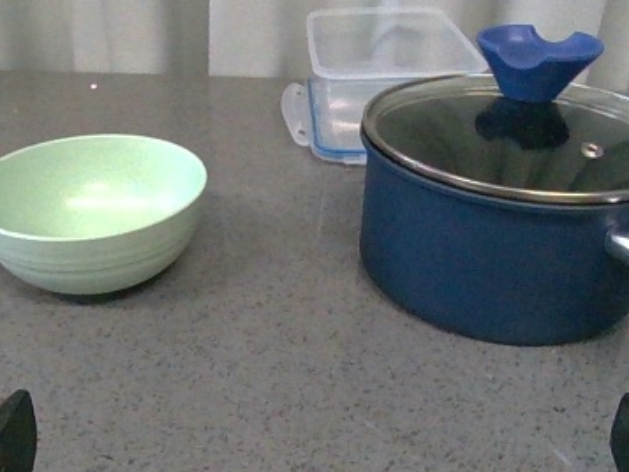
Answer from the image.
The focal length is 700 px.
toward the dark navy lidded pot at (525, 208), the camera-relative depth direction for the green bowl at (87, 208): closer
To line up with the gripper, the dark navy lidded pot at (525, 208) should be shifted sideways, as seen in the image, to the left.
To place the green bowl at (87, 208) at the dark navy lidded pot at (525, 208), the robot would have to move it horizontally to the right in the image.
